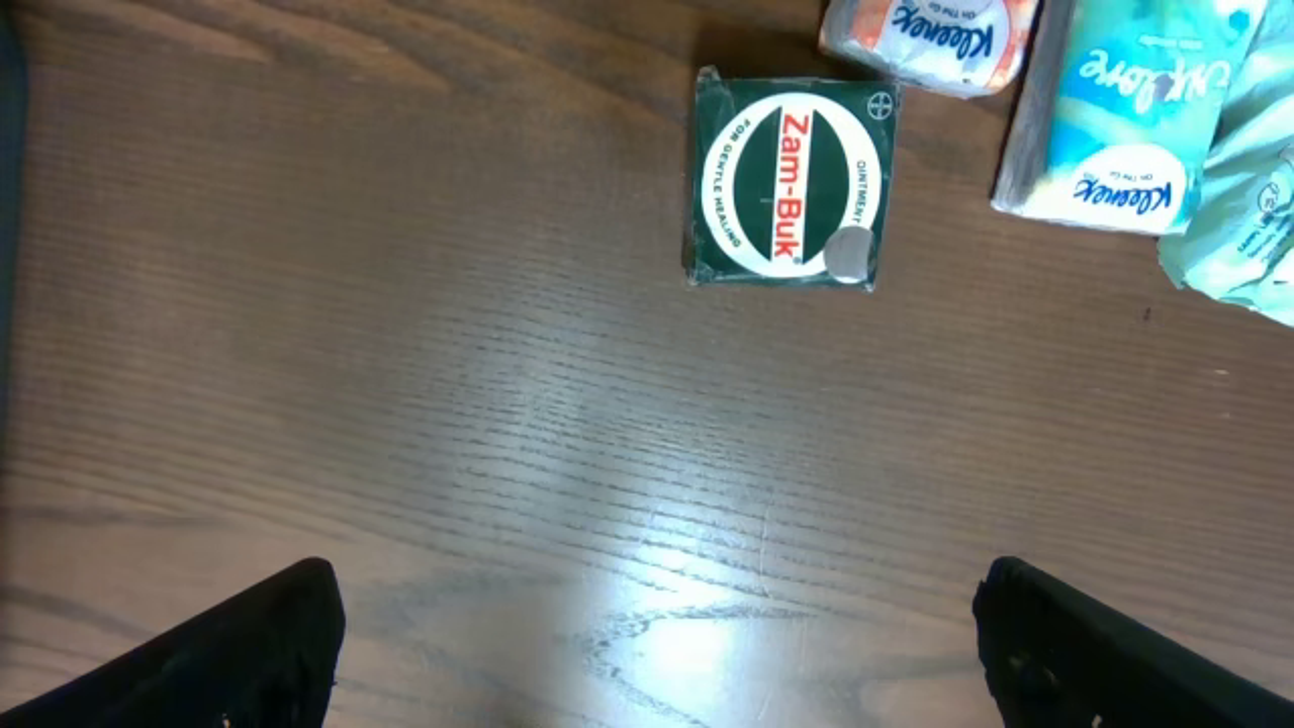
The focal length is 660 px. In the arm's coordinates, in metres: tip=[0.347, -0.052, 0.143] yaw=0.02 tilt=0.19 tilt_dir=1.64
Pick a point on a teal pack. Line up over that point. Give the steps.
Teal pack: at (1224, 259)
Spot straight below the gripper: (654, 350)
Gap right in the picture ≈ 0.175 m
Gap up in the picture ≈ 0.040 m
Picture right, in the arm's axes = (cos(yaw), sin(yaw)) = (cos(0.02), sin(0.02)) = (1.000, 0.020)
Picture up, in the arm's axes = (-sin(yaw), cos(yaw)) = (-0.020, 1.000)
Move = gap right × picture right + gap up × picture up = 0.175 × (1.000, 0.020) + 0.040 × (-0.020, 1.000) = (0.174, 0.043) m
New position = tip + move = (0.347, -0.052) + (0.174, 0.043) = (0.521, -0.009) m
Length of the move = √(0.174² + 0.043²) = 0.179 m
Already lined up (within 0.02 m)? 0.179 ≥ 0.02, so no
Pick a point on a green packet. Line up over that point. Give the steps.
Green packet: at (793, 164)
Spot straight below the gripper: (654, 350)
Gap right in the picture ≈ 0.041 m
Gap up in the picture ≈ 0.065 m
Picture right, in the arm's axes = (cos(yaw), sin(yaw)) = (cos(0.02), sin(0.02)) = (1.000, 0.020)
Picture up, in the arm's axes = (-sin(yaw), cos(yaw)) = (-0.020, 1.000)
Move = gap right × picture right + gap up × picture up = 0.041 × (1.000, 0.020) + 0.065 × (-0.020, 1.000) = (0.040, 0.066) m
New position = tip + move = (0.347, -0.052) + (0.040, 0.066) = (0.387, 0.014) m
Length of the move = √(0.040² + 0.066²) = 0.077 m
Already lined up (within 0.02 m)? 0.077 ≥ 0.02, so no
